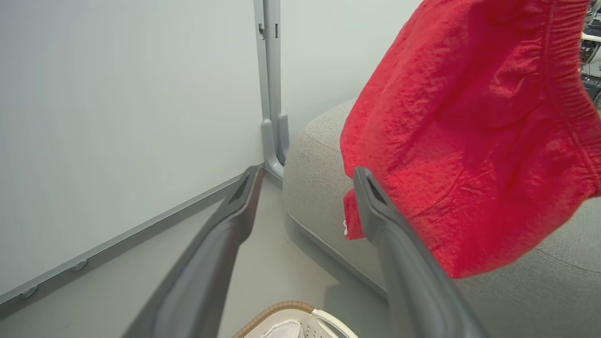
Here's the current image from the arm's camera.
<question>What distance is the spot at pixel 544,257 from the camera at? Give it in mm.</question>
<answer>262</answer>
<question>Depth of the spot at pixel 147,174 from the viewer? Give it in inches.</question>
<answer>21</answer>
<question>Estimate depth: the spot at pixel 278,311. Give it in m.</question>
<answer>0.37</answer>
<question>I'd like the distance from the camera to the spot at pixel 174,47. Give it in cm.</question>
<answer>47</answer>
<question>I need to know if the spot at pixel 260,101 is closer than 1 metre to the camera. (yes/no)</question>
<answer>yes</answer>
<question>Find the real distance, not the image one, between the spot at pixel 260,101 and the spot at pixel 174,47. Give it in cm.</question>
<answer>27</answer>
